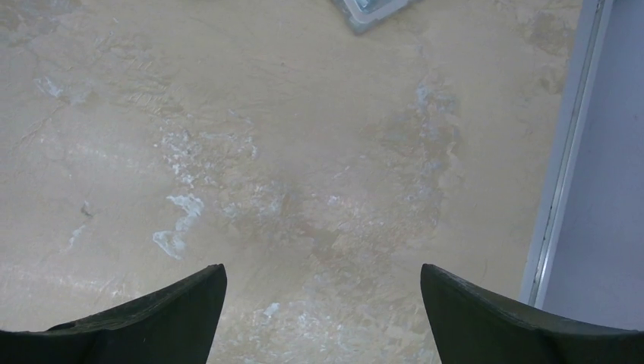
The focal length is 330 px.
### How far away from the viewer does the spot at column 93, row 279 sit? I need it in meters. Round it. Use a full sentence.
Relative to the camera, the spot at column 93, row 279 sits at a depth of 0.29 meters.

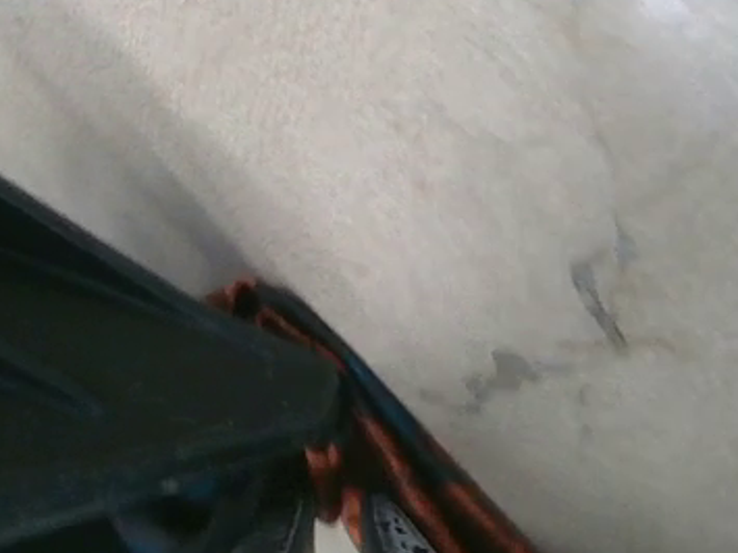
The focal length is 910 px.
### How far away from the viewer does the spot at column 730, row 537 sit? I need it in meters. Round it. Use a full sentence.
Relative to the camera, the spot at column 730, row 537 sits at a depth of 0.11 meters.

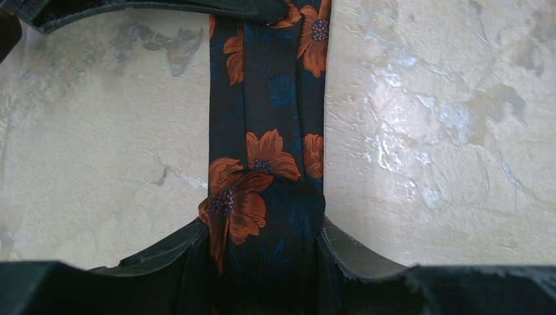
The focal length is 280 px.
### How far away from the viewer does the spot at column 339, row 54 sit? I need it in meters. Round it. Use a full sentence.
Relative to the camera, the spot at column 339, row 54 sits at a depth of 0.17 meters.

